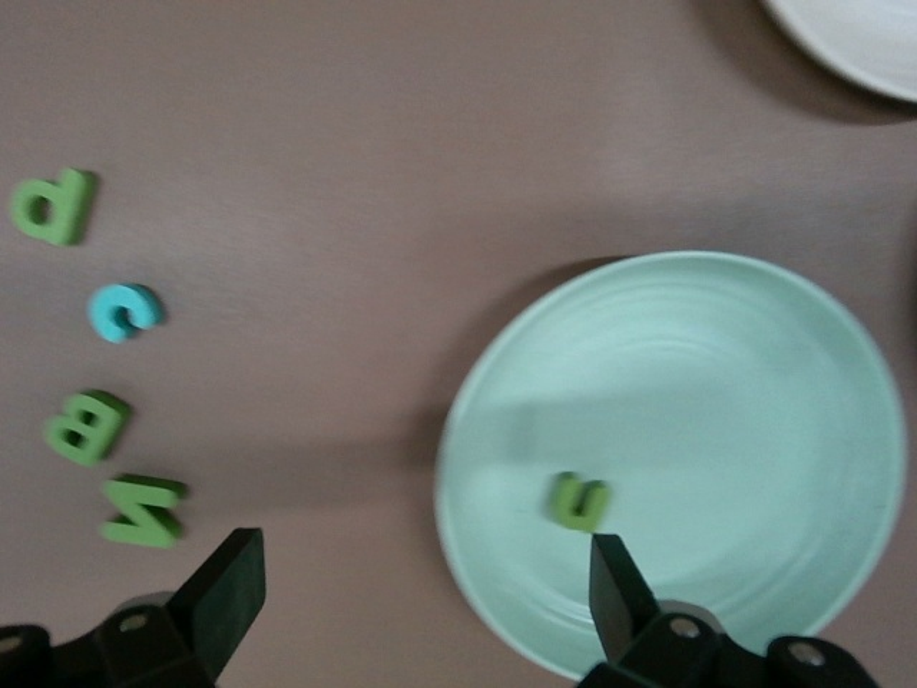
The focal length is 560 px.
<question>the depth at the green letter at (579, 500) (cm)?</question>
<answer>25.1 cm</answer>
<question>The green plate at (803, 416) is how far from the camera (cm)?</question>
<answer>24.6 cm</answer>
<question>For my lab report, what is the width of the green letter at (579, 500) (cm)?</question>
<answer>2.6 cm</answer>
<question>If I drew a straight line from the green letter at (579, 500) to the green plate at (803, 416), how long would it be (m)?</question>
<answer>0.106 m</answer>
